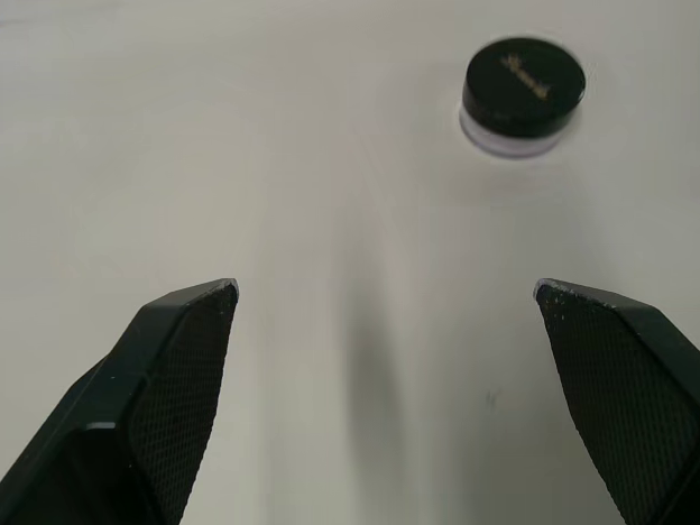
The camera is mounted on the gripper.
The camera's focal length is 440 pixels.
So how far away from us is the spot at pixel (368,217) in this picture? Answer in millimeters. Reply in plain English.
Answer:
Roughly 194 mm from the viewpoint.
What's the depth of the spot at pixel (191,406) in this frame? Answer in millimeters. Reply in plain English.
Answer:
It's about 73 mm away.
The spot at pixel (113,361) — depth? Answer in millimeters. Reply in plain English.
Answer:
Close to 62 mm.
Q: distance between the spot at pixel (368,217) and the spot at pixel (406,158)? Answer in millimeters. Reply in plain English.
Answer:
The distance is about 36 mm.
